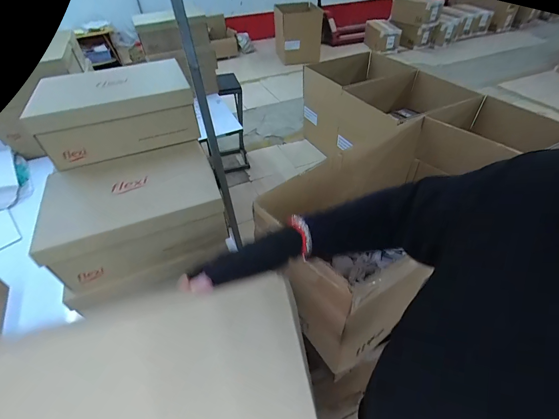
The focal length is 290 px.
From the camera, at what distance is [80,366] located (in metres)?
0.26

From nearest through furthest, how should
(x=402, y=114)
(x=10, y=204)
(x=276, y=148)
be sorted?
1. (x=10, y=204)
2. (x=402, y=114)
3. (x=276, y=148)

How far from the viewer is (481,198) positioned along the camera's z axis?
28.8cm

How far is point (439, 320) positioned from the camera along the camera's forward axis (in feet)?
1.17

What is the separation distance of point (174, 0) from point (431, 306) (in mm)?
977

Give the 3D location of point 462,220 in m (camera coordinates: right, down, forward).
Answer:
(0.199, 0.012, 0.315)

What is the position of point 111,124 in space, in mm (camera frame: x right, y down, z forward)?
(-394, -199, 680)

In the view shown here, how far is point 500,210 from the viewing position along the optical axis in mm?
283

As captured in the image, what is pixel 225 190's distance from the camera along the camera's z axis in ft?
4.29

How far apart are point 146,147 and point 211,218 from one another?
11.19 inches

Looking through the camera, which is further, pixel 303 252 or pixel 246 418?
pixel 303 252

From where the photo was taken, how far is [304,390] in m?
0.28

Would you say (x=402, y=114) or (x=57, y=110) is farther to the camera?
(x=402, y=114)

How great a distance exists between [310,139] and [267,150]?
1.558 ft

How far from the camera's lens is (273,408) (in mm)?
276

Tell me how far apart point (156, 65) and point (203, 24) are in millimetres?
956

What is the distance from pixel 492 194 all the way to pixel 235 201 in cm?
203.4

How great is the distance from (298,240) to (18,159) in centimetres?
140.9

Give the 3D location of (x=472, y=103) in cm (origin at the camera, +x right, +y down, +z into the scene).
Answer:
(110.1, -60.7, 165.5)

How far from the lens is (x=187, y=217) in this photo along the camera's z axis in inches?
23.78

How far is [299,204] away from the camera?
0.82 m

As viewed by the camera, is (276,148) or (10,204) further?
(276,148)

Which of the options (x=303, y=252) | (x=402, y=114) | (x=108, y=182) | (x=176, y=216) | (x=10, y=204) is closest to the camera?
(x=303, y=252)
